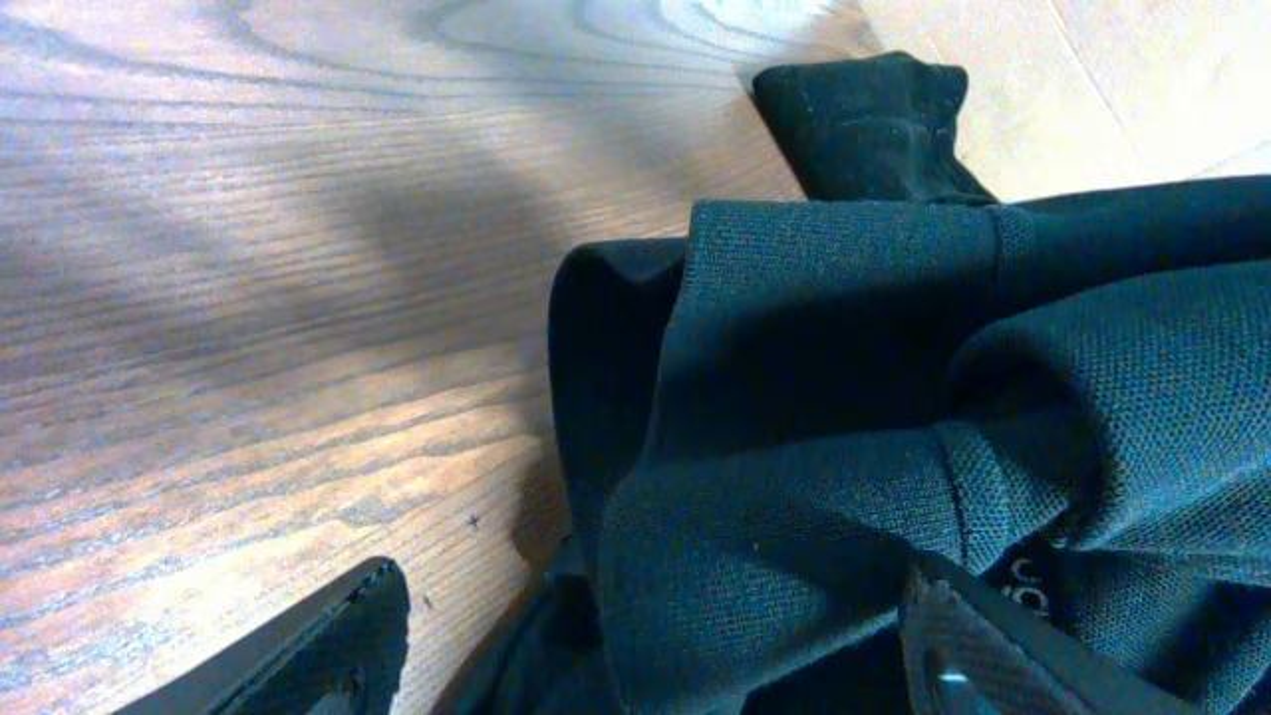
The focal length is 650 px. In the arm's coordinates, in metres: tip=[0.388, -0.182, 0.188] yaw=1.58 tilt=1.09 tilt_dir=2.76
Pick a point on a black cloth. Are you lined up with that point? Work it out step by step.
Black cloth: pixel (866, 376)
Where the gripper would land, going straight down: (597, 595)
Gap right in the picture ≈ 0.046 m
Gap up in the picture ≈ 0.044 m
Picture right, in the arm's axes = (cos(yaw), sin(yaw)) = (cos(1.58), sin(1.58)) = (-0.009, 1.000)
Picture up, in the arm's axes = (-sin(yaw), cos(yaw)) = (-1.000, -0.009)
Move = gap right × picture right + gap up × picture up = 0.046 × (-0.009, 1.000) + 0.044 × (-1.000, -0.009) = (-0.044, 0.046) m
New position = tip + move = (0.388, -0.182) + (-0.044, 0.046) = (0.344, -0.136) m
Distance to move = √((-0.044)² + 0.046²) = 0.064 m
Lined up (within 0.02 m)? 0.064 ≥ 0.02, so no
